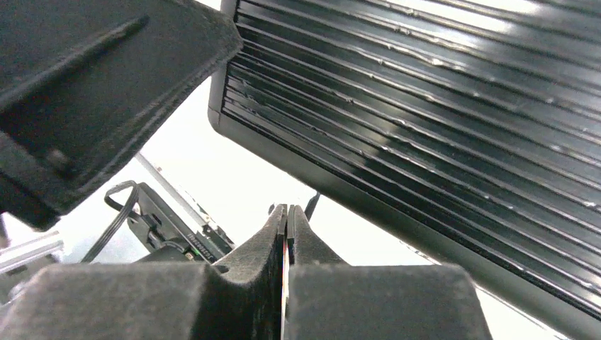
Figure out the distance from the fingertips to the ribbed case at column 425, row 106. 8.1 cm
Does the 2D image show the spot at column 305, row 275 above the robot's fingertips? no
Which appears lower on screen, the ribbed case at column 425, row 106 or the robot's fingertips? the robot's fingertips
